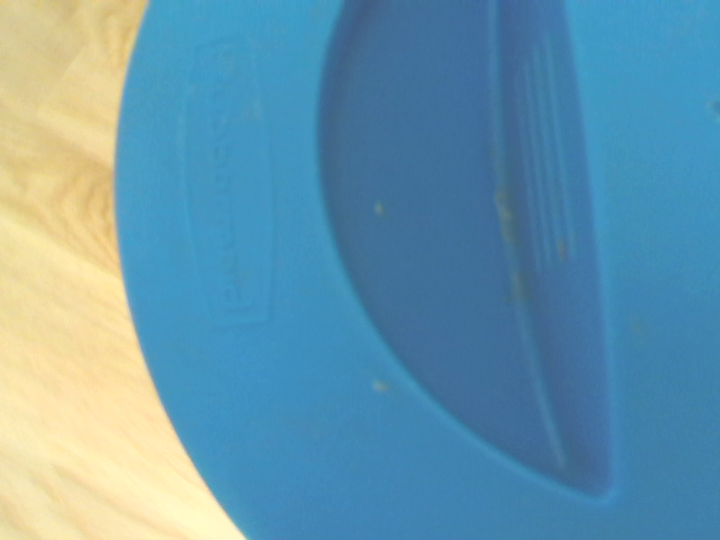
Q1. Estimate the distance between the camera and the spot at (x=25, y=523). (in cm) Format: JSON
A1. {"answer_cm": 37.7}

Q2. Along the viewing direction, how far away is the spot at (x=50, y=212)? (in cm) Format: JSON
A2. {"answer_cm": 38.3}

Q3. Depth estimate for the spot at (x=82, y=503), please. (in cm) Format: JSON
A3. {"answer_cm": 38.4}

